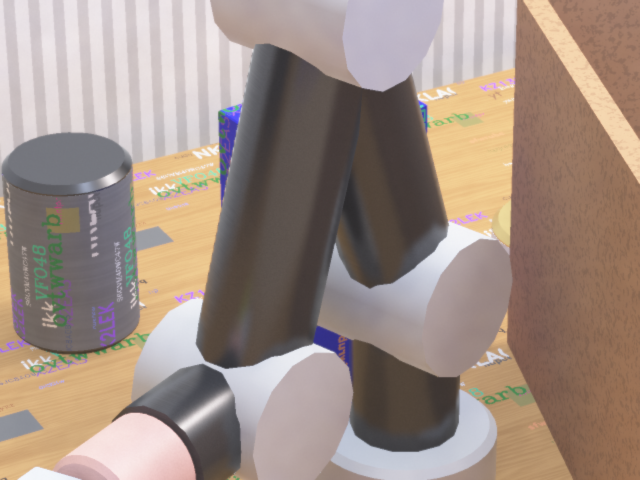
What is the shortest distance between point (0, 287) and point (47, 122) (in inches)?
6.84

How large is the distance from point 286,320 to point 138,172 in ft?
1.563

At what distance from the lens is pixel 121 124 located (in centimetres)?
173.1

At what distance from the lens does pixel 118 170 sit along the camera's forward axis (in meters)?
1.459

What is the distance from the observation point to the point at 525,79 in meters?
1.398

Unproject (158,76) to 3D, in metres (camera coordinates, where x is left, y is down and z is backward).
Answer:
(0.107, -0.109, -1.729)

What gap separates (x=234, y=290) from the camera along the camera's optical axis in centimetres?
123.4

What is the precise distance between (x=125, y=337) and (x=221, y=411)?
28.1 cm

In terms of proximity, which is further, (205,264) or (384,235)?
(205,264)

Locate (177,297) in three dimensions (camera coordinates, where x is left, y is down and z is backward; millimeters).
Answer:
(85, 34, -1552)

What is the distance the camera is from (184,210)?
5.409ft

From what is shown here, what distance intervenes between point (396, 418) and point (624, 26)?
9.95 inches

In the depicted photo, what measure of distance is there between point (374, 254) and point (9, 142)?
48.4cm

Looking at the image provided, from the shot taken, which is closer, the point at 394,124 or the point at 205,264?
the point at 394,124

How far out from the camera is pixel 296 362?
4.068 feet

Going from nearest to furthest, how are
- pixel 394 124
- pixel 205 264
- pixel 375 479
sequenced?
pixel 394 124 < pixel 375 479 < pixel 205 264

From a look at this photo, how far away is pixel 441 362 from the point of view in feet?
4.260

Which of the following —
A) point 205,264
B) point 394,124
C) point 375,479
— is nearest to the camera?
point 394,124

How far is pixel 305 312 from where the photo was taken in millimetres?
1243

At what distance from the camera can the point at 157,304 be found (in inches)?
60.84

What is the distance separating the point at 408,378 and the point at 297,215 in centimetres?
14.4

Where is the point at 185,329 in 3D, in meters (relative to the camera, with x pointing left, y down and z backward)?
(0.066, 0.044, -1.272)
